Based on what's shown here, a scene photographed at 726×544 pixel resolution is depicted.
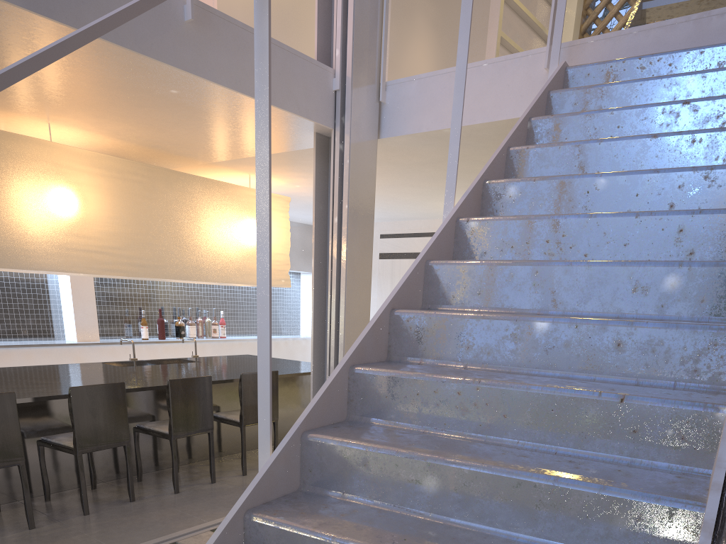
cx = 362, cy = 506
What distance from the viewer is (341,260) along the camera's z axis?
6.64 ft

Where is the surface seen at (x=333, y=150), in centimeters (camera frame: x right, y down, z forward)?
(-10, -118, 194)

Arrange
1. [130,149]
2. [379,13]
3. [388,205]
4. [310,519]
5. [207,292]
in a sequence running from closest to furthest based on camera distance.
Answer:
[310,519] < [379,13] < [130,149] < [388,205] < [207,292]

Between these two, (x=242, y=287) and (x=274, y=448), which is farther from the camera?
(x=242, y=287)

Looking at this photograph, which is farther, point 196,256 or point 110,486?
point 196,256

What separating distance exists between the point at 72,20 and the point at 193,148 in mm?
1050

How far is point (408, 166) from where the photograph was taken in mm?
2398

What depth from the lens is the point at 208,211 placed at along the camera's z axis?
2.53m

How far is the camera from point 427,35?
322cm

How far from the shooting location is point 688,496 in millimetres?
624

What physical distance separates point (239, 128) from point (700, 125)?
1433 mm

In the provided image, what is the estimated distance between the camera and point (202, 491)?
217 centimetres

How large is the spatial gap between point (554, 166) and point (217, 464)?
5.74 ft

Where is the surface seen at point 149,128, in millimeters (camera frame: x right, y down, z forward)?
(-736, -1302, 2008)

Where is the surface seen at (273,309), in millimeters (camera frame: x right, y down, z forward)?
(-683, -1504, 4445)

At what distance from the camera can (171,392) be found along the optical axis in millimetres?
2020

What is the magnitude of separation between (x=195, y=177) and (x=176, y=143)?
0.25m

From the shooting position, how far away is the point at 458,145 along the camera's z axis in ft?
3.73

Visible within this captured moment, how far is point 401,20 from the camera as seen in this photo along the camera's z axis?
303 centimetres

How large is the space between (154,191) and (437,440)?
2.10 m

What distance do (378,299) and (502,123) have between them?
2476mm

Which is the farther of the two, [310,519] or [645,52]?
[645,52]

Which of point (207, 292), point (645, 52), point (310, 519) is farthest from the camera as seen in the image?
point (207, 292)
